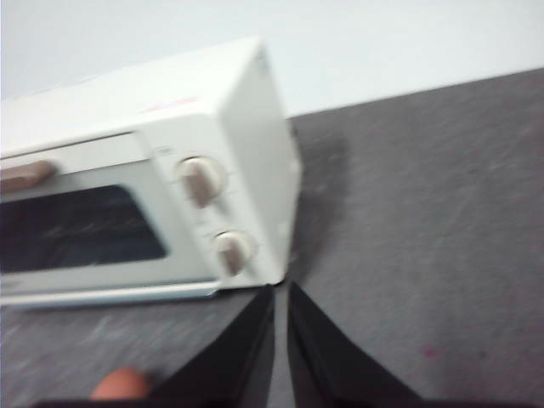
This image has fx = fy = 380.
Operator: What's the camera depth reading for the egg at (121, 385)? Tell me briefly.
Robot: The egg at (121, 385) is at a depth of 302 millimetres.
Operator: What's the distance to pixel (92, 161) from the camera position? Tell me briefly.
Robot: Pixel (92, 161) is at a depth of 302 millimetres.
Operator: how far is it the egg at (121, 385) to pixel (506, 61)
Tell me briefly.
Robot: Taking depth into account, the egg at (121, 385) and pixel (506, 61) are 727 millimetres apart.
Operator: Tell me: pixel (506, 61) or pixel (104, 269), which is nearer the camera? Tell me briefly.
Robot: Between pixel (506, 61) and pixel (104, 269), the one closer to the camera is pixel (104, 269).
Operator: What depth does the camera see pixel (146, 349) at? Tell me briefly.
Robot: Along the camera's viewing axis, pixel (146, 349) is 371 millimetres out.
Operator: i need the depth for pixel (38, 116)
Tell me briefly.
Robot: From the lens, pixel (38, 116) is about 365 millimetres away.
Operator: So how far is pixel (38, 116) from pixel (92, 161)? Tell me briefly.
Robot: The distance separating pixel (38, 116) and pixel (92, 161) is roughly 115 millimetres.
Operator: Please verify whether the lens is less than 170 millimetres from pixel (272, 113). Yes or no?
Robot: no
